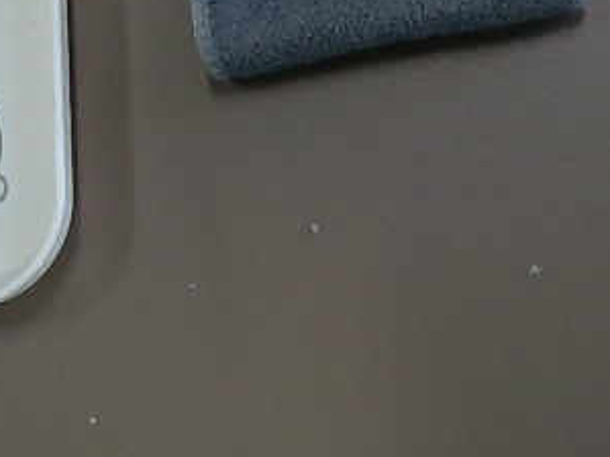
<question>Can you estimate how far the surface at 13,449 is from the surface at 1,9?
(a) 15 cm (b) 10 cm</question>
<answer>a</answer>
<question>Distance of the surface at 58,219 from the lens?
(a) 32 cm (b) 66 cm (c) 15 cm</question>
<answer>a</answer>
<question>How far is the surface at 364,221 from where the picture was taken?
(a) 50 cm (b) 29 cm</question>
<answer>b</answer>
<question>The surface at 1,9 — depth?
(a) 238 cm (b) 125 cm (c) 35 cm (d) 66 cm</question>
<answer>c</answer>
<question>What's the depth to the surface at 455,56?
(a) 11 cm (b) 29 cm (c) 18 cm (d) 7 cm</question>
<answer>b</answer>
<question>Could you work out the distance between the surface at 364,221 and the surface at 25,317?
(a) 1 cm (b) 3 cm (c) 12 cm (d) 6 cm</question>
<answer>c</answer>
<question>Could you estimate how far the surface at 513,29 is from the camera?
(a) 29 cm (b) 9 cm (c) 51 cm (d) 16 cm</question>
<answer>a</answer>
